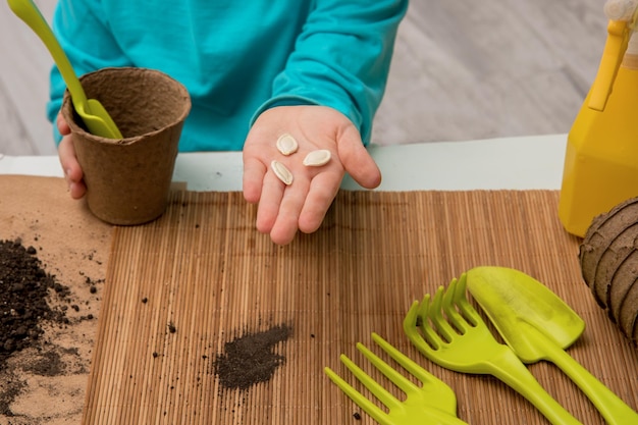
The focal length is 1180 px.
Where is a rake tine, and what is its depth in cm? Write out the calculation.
Pixel: (388, 371)
Opposite edges: (357, 344), (416, 390)
Apparent size = sqrt((416 - 357)^2 + (390 - 344)^2) = 75 px
Physical size: about 4.6 cm
Depth = focal length * physical size / apparent size = 1180 * 4.6 / 75 = 72.4 cm
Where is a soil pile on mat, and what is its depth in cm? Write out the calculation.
Pixel: (251, 358)
Opposite edges: (219, 380), (291, 329)
Apparent size = sqrt((291 - 219)^2 + (380 - 329)^2) = 88 px
Physical size: about 5.5 cm
Depth = focal length * physical size / apparent size = 1180 * 5.5 / 88 = 73.8 cm
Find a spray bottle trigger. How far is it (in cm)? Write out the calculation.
Pixel: (609, 63)
Opposite edges: (595, 109), (623, 20)
Apparent size = sqrt((623 - 595)^2 + (109 - 20)^2) = 93 px
Physical size: about 5.6 cm
Depth = focal length * physical size / apparent size = 1180 * 5.6 / 93 = 71.1 cm
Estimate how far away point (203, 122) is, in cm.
96.1
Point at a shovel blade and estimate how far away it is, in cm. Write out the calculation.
Pixel: (523, 307)
Opposite edges: (467, 274), (577, 338)
Apparent size = sqrt((577 - 467)^2 + (338 - 274)^2) = 127 px
Physical size: about 8.1 cm
Depth = focal length * physical size / apparent size = 1180 * 8.1 / 127 = 75.3 cm
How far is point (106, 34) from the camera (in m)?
0.926
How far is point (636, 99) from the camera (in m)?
0.746
